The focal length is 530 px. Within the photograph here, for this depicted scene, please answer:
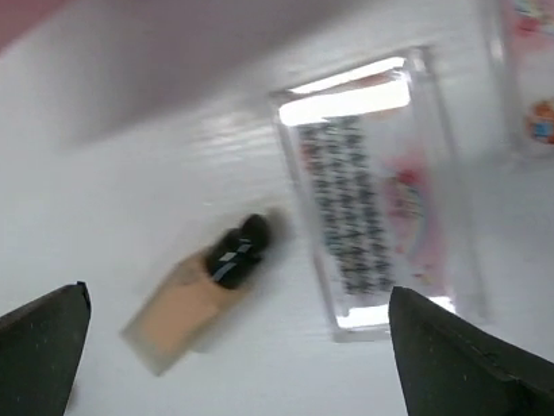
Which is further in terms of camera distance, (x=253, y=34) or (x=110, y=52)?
(x=110, y=52)

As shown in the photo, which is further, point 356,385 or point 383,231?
point 356,385

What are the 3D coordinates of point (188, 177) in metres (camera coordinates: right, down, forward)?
(-0.045, -0.015, 0.269)

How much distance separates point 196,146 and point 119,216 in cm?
6.9

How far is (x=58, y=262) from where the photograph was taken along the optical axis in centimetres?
32.8

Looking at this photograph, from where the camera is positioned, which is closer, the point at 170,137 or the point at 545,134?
the point at 545,134

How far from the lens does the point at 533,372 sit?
87 mm

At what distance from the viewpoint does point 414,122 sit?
216mm

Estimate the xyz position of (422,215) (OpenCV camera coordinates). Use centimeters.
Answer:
(6.0, 0.3, 22.3)

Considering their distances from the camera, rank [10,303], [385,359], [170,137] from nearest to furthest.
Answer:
[385,359]
[170,137]
[10,303]

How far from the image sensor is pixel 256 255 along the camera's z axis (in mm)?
242

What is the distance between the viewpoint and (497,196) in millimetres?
209

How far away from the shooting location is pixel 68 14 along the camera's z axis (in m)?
0.28

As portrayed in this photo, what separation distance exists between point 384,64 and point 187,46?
0.09 metres

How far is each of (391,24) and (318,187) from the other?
0.240ft

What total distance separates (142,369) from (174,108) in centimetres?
16.2

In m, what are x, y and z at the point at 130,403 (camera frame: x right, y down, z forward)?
(-0.094, 0.125, 0.331)

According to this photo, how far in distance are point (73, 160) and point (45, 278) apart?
0.293ft

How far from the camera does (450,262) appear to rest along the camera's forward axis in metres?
0.22

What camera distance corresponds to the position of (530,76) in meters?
0.19

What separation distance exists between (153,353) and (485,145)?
18.7 cm

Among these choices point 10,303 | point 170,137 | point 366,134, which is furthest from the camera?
point 10,303

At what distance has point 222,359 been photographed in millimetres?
289
